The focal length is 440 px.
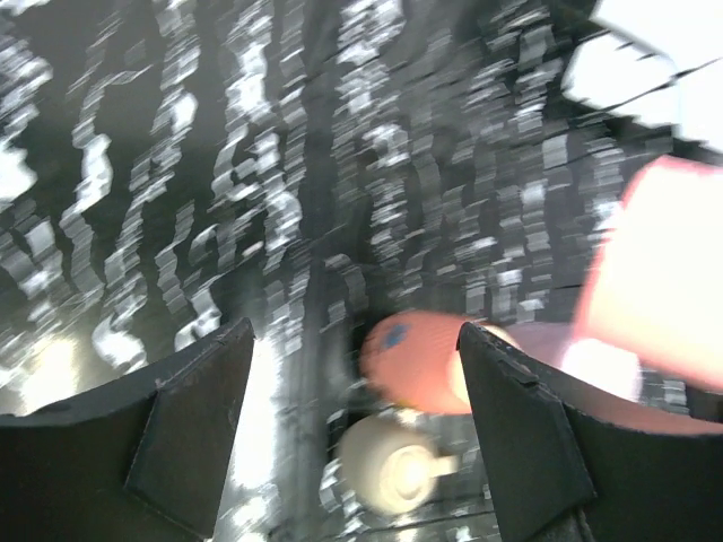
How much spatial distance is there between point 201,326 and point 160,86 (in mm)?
192

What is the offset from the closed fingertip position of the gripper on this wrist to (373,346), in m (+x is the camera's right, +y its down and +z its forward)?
(0.010, 0.039, 0.213)

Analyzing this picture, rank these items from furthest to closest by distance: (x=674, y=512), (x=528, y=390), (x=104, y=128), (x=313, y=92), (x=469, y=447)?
(x=469, y=447) → (x=313, y=92) → (x=104, y=128) → (x=528, y=390) → (x=674, y=512)

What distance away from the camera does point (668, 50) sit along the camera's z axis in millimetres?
503

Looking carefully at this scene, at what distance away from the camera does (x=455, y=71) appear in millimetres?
465

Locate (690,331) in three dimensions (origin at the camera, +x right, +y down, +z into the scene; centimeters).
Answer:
(10.9, 1.9, 14.5)

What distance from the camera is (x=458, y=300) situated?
0.43m

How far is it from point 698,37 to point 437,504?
0.59 m

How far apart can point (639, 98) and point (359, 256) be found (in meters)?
0.41

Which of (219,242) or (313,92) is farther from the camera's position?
(313,92)

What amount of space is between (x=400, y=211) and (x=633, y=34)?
0.34 m

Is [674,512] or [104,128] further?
[104,128]

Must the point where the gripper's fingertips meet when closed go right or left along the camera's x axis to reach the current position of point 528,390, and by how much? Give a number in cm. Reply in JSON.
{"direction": "right", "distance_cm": 3.7}

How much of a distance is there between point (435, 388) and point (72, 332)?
252 millimetres

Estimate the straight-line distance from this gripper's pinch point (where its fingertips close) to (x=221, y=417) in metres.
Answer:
0.05

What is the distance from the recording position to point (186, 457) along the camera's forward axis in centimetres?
9.4

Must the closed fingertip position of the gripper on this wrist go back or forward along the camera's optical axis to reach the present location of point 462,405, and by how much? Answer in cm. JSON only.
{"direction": "forward", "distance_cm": 13.8}

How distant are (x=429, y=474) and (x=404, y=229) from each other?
213 millimetres

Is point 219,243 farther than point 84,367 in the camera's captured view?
Yes

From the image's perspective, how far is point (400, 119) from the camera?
0.43 m

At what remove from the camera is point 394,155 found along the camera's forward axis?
16.65 inches

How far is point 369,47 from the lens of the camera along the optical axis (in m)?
0.42

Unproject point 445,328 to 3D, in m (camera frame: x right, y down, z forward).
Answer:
(0.056, 0.036, 0.302)

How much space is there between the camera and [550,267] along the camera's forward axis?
48.8cm

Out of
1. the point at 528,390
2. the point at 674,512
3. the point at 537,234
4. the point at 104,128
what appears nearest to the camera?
the point at 674,512

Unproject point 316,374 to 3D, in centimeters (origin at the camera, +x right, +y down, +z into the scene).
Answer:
(-3.9, 8.3, 36.9)

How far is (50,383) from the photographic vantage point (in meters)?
0.29
